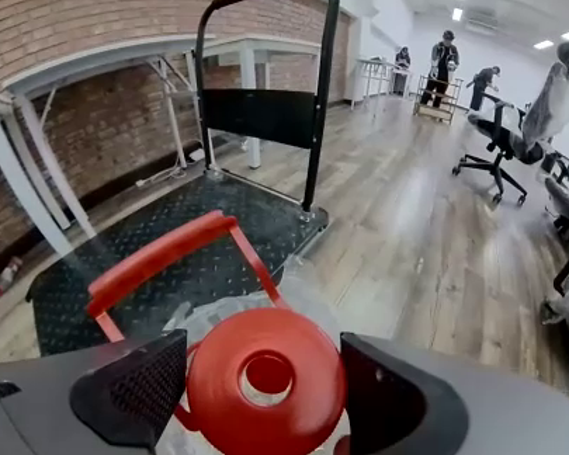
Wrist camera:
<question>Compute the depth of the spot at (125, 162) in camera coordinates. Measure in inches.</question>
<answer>Roughly 42.6 in from the viewpoint.</answer>
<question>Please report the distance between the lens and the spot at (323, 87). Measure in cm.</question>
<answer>43.4 cm or so.</answer>
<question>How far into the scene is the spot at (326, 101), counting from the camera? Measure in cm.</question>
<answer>Somewhere near 45.3 cm.</answer>
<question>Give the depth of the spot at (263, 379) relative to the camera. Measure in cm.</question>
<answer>Approximately 7.0 cm.</answer>
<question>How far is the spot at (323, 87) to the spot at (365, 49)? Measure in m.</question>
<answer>About 3.718 m apart.</answer>
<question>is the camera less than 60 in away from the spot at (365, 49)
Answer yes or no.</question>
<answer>no</answer>
